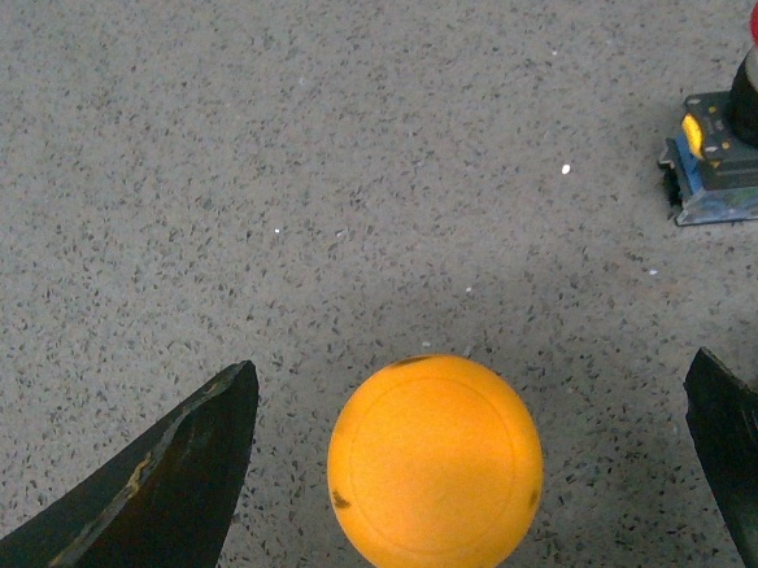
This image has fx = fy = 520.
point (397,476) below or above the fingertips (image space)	below
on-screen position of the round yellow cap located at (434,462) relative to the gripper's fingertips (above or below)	below
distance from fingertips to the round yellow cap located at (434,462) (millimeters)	19
